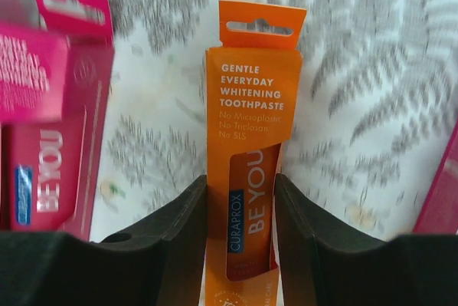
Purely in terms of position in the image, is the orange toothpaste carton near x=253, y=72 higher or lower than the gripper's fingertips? higher
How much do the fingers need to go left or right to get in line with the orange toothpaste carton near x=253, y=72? right 0.4 cm
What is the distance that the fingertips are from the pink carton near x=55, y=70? 9.5 cm
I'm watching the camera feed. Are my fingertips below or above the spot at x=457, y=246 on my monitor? above
